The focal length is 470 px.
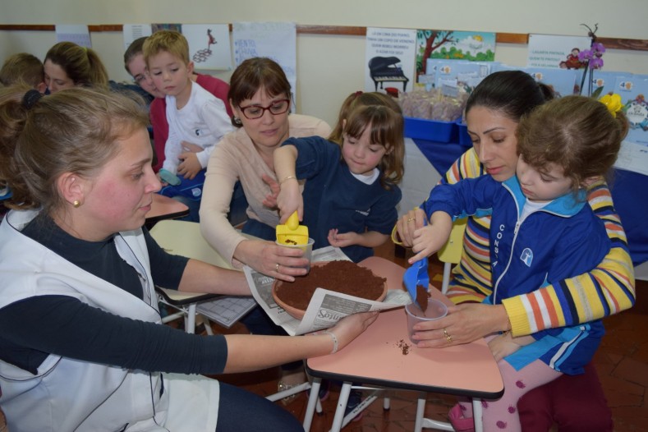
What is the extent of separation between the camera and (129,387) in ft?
3.80

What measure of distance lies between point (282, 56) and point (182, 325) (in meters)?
2.44

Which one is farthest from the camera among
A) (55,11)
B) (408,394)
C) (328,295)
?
(55,11)

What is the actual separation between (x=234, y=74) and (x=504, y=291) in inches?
51.2

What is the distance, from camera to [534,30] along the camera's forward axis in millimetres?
3113

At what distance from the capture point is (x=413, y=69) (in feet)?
11.5

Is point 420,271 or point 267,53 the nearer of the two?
point 420,271

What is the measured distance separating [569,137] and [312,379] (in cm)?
115

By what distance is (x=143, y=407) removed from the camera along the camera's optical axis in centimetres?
117

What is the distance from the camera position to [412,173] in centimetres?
291

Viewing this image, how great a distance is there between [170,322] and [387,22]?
2.64m

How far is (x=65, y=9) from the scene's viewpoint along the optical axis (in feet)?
16.3

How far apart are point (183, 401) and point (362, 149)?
3.44 feet

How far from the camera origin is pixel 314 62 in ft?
12.9

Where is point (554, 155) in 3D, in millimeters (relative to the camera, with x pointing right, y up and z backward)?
(595, 156, -1198)

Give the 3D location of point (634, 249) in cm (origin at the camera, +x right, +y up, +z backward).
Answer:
(171, -18, -256)

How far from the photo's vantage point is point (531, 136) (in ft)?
4.12

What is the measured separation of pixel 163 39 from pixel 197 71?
5.09 ft

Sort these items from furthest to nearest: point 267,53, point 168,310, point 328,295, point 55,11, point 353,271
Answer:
1. point 55,11
2. point 267,53
3. point 168,310
4. point 353,271
5. point 328,295

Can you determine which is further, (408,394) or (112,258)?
(408,394)

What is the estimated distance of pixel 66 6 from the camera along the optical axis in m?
4.95

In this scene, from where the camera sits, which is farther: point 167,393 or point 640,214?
point 640,214

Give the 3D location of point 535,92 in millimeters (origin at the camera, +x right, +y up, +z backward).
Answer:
(674, 394, -1484)
